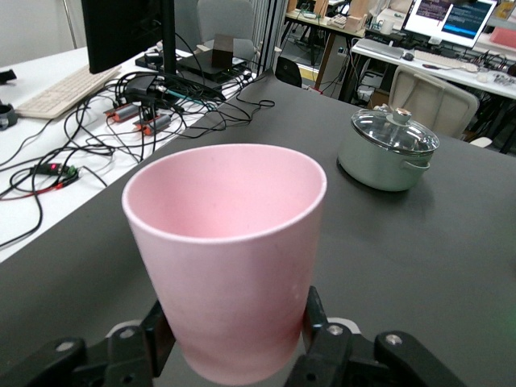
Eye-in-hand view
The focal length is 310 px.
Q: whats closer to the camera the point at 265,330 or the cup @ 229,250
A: The cup @ 229,250.
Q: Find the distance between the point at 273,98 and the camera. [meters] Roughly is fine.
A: About 1.21 meters.
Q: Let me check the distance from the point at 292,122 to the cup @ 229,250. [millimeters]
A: About 1050 millimeters.
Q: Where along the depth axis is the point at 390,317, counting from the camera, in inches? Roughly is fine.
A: About 22 inches.
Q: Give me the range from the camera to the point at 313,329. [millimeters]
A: About 120 millimeters.
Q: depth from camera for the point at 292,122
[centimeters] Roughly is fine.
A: About 109 centimeters.
